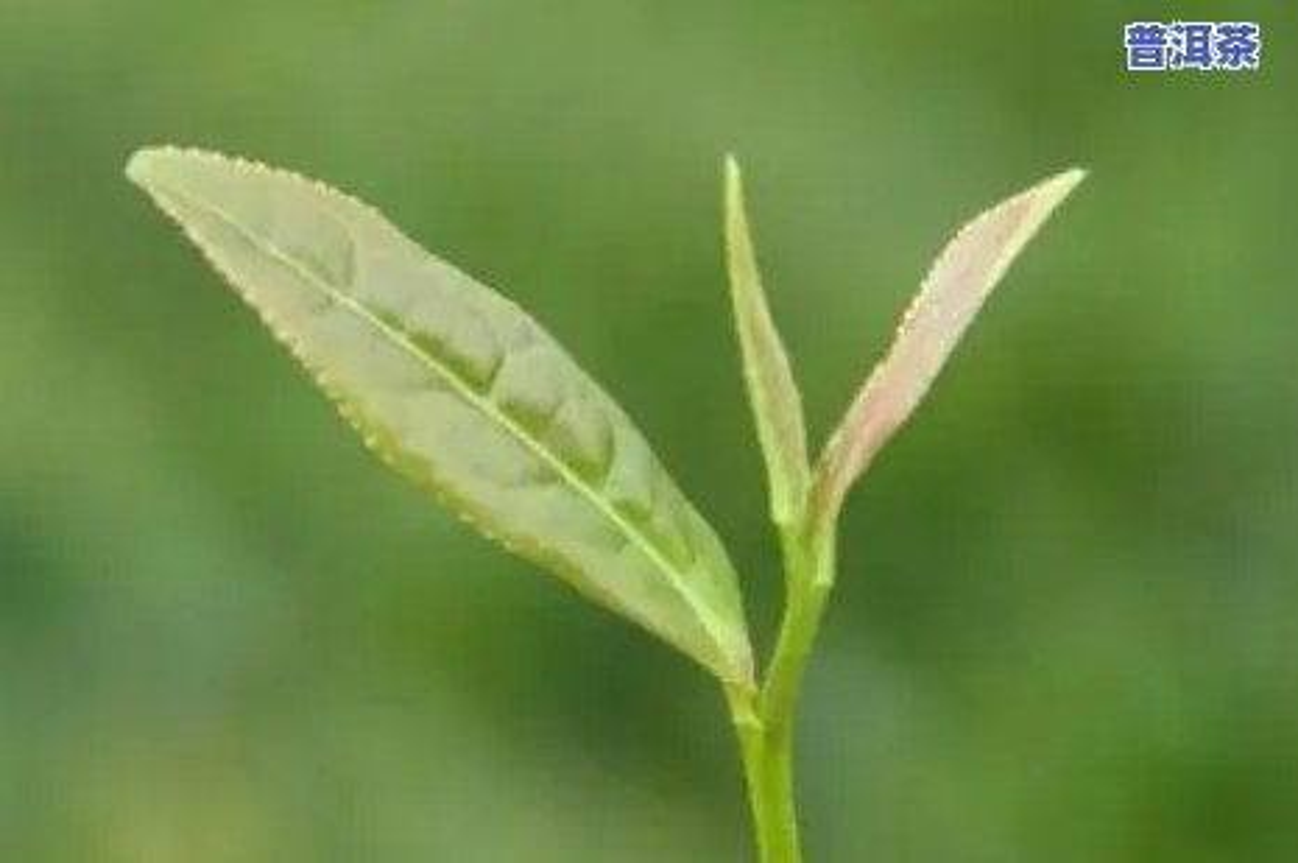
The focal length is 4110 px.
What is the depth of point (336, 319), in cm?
21.8
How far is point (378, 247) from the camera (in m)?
0.222
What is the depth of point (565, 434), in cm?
22.6
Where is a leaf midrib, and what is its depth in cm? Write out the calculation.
Location: (467, 397)
Edge pixels: (154, 180), (729, 660)
Span in the image = √((729 - 154)² + (660 - 180)²) = 749 px
True span ≈ 4.1 cm
Depth = focal length · true span / span in the image = 4110 · 4.1 / 749 = 22.5 cm
